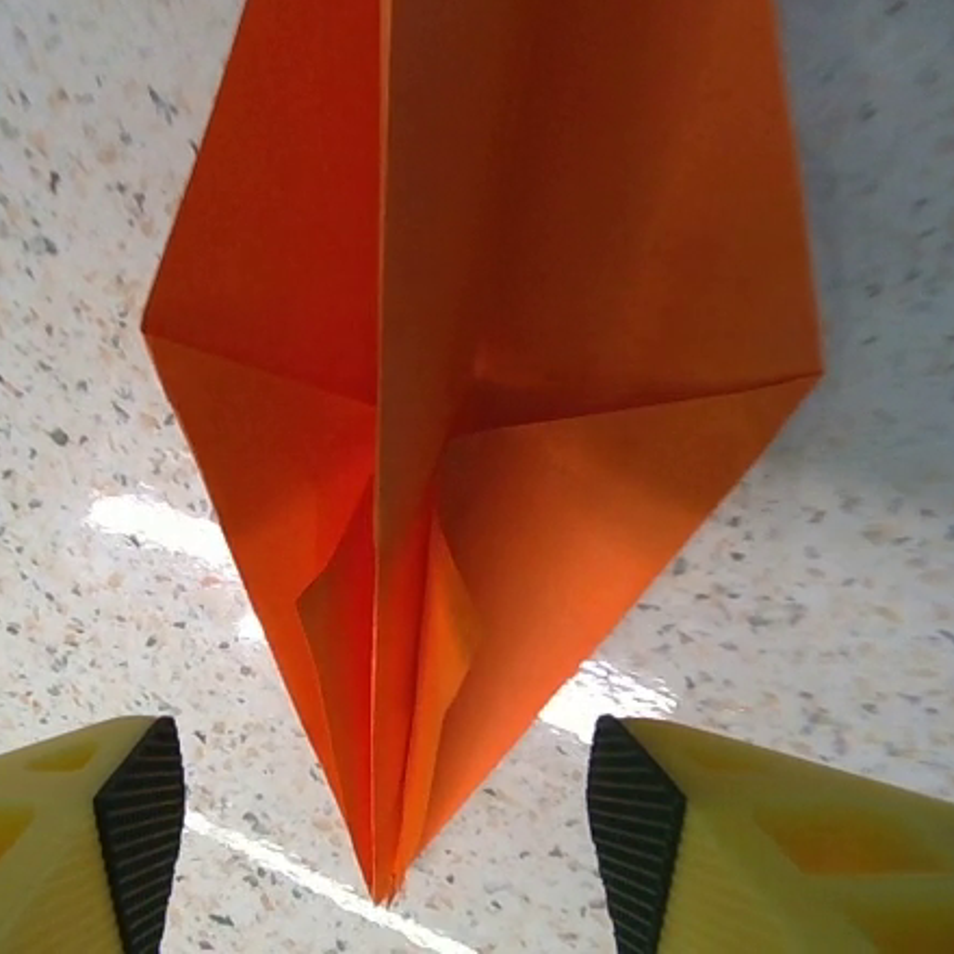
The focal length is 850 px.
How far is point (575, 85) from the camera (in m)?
0.111
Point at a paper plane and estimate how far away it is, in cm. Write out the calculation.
Position in the image: (501, 304)
Opposite edges: (183, 428), (819, 337)
Span in the image = sqrt((819 - 183)^2 + (428 - 337)^2) = 642 px
Actual span: about 8.5 cm
Depth = focal length * actual span / span in the image = 850 * 8.5 / 642 = 11.3 cm
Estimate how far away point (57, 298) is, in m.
0.160
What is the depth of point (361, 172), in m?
0.103
